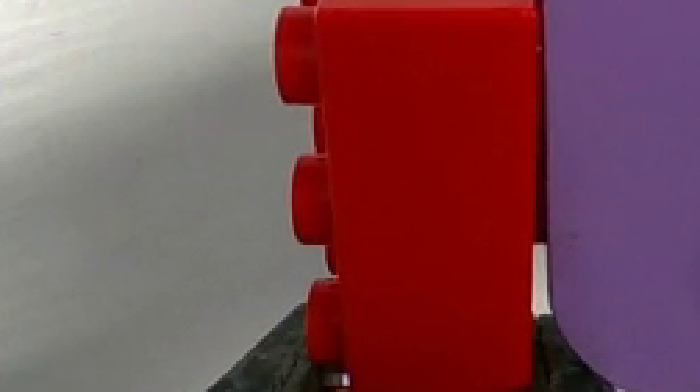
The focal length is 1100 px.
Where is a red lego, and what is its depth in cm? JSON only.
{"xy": [409, 48], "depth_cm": 9.7}
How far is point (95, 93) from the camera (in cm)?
21.8
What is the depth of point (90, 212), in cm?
22.1
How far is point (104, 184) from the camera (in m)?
0.22
